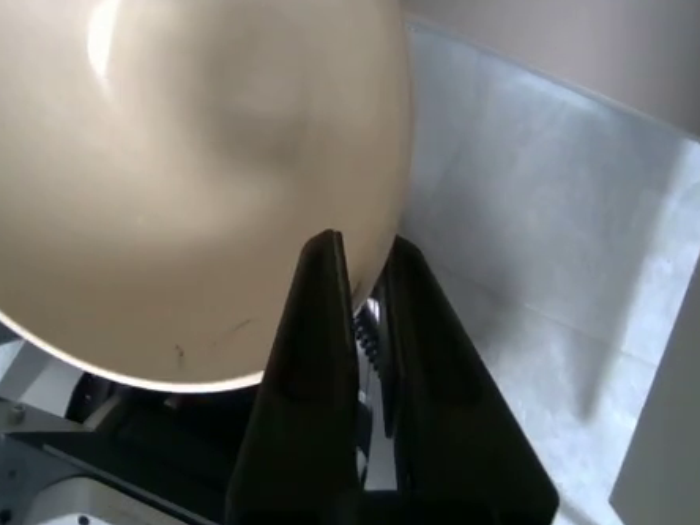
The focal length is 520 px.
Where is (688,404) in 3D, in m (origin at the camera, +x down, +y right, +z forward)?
(0.141, 0.335, 0.525)

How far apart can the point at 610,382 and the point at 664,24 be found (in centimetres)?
45.4

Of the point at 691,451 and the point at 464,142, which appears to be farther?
the point at 464,142

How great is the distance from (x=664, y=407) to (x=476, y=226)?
0.294m

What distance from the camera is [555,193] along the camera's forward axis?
2.208ft

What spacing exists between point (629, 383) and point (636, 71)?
419 millimetres

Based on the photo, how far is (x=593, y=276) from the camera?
69.3cm

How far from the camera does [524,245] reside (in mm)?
693

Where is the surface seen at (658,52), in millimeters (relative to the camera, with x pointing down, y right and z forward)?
(-210, 307, 525)

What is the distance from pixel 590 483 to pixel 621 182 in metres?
0.428

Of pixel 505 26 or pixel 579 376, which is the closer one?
pixel 505 26

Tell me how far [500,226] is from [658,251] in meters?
0.199

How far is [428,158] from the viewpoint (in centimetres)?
68.3

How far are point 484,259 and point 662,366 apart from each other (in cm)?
23.6

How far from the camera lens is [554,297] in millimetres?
704

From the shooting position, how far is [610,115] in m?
0.647

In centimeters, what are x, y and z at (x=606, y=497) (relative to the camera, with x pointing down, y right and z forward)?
(33.6, 36.4, 74.9)

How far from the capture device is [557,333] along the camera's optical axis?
716 mm

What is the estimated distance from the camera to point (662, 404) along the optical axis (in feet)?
1.849

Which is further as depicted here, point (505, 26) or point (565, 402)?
point (565, 402)

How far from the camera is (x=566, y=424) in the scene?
0.744 m
